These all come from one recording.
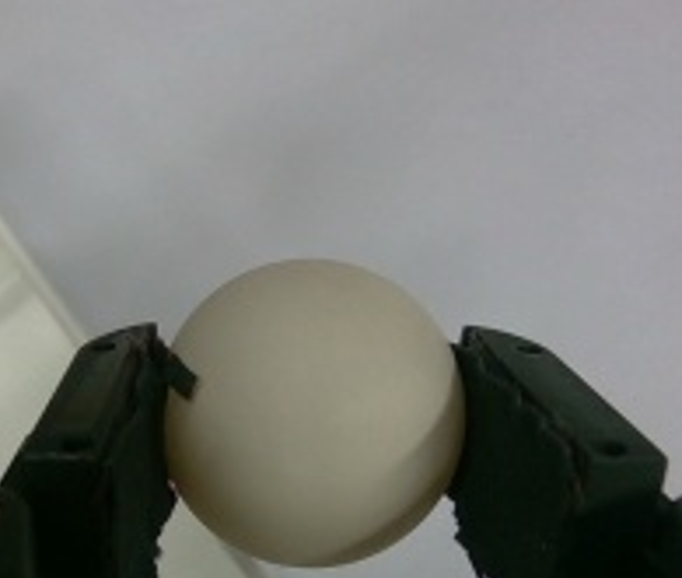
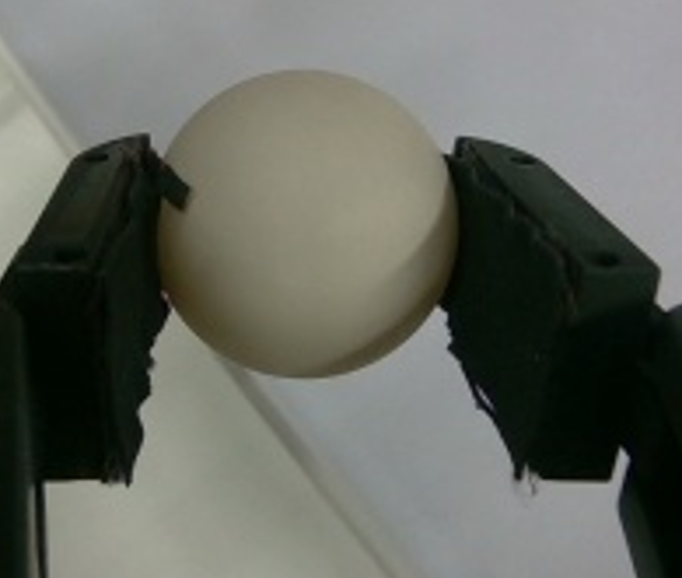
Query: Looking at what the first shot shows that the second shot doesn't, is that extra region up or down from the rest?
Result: Up.
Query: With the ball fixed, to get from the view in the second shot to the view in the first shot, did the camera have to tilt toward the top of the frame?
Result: Yes.
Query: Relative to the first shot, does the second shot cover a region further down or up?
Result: Down.
